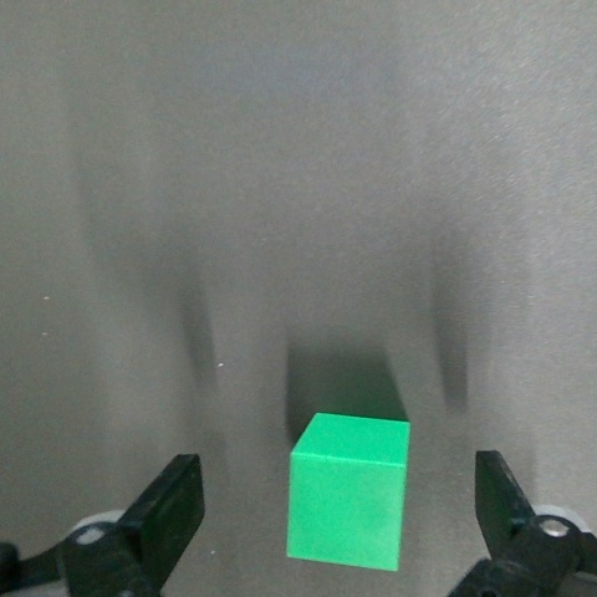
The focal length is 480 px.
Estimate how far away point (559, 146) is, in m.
0.16
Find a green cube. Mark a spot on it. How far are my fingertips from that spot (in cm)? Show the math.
Where the fingertips would meet: at (340, 486), depth: about 16.4 cm
Green cube: at (348, 460), depth: about 14.3 cm
Forward = object depth - fingertip depth = 14.3 - 16.4 = -2.1 cm
Right of the fingertips: about 0.4 cm
Down from the fingertips: about -1.6 cm
Straight-line distance = sqrt(forward^2 + right^2 + down^2) = sqrt((-2.1)^2 + 0.4^2 + (-1.6)^2) = 2.7 cm
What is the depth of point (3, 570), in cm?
9.5
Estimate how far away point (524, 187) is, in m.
0.16
